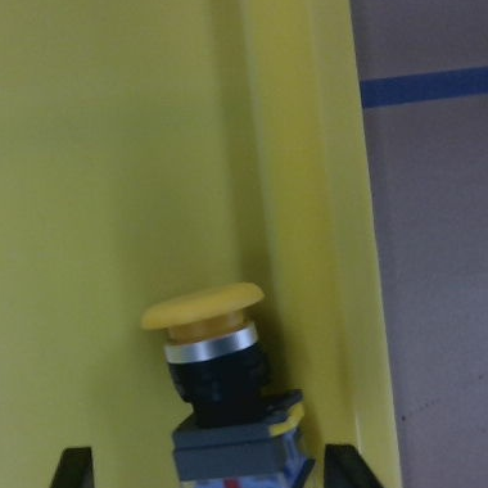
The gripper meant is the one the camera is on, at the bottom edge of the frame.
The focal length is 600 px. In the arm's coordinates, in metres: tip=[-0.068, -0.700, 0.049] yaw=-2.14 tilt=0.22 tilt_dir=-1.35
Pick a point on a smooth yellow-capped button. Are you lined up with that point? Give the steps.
Smooth yellow-capped button: at (209, 312)
Spot straight below the gripper: (194, 458)
Error right in the picture ~ 0.006 m
Error up in the picture ~ 0.043 m
Picture right, in the arm's axes = (cos(yaw), sin(yaw)) = (cos(-2.14), sin(-2.14)) = (-0.539, -0.842)
Picture up, in the arm's axes = (-sin(yaw), cos(yaw)) = (0.842, -0.539)
Move = error right * picture right + error up * picture up = 0.006 * (-0.539, -0.842) + 0.043 * (0.842, -0.539) = (0.033, -0.028) m
Goal = tip + move = (-0.068, -0.700) + (0.033, -0.028) = (-0.035, -0.728) m
Distance to move = sqrt(0.033**2 + (-0.028)**2) = 0.043 m
Lined up (within 0.02 m)? 0.043 >= 0.02, so no
